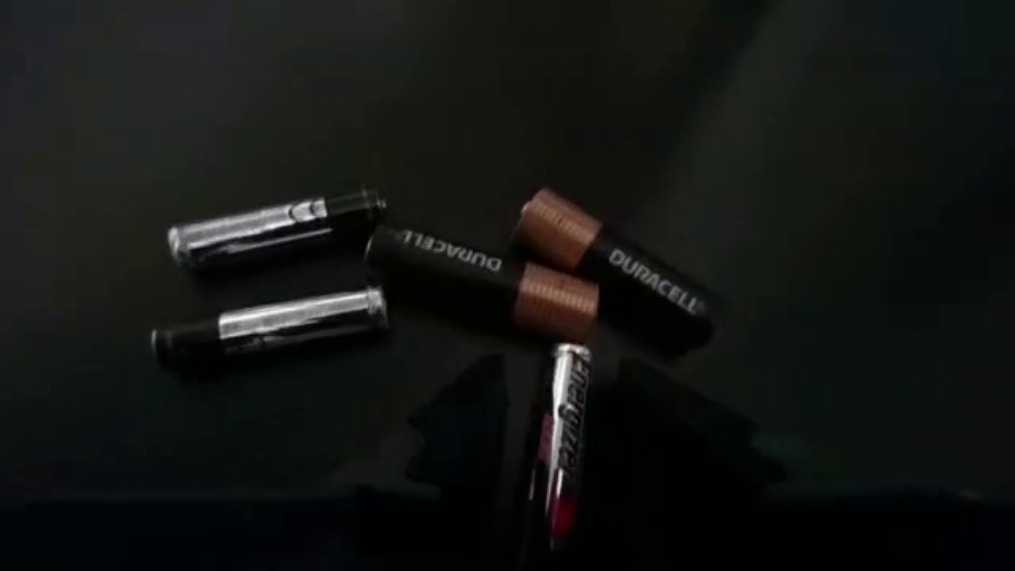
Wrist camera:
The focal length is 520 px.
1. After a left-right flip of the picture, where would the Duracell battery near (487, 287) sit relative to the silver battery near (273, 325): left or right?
Left.
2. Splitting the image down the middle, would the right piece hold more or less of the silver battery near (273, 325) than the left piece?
Less.
